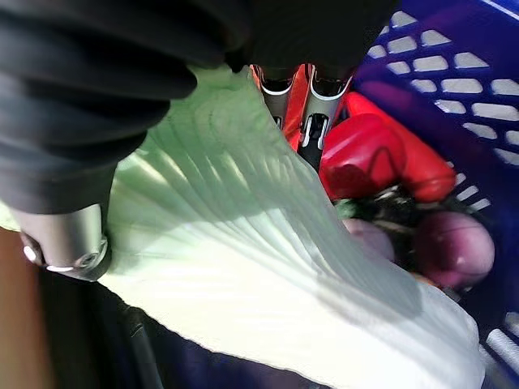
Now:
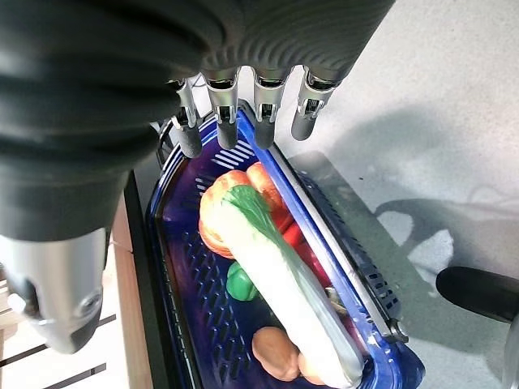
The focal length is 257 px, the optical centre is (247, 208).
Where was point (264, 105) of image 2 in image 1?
moved
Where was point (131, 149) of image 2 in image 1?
on the gripper
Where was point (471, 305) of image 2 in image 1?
out of view
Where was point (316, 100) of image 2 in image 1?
moved
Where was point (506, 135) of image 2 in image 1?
out of view
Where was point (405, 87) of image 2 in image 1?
out of view
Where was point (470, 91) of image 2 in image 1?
out of view
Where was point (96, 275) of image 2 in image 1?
on the gripper
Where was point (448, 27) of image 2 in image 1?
out of view
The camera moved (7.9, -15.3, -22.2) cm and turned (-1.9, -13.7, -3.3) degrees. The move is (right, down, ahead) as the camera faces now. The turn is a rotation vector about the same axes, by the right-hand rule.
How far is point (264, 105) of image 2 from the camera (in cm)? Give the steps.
Match in image 1: it moved, so can't triangulate
Depth ≈ 15.2 cm
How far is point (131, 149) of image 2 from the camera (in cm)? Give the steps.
Match in image 1: it moves with the camera, so can't triangulate
Depth ≈ 5.7 cm
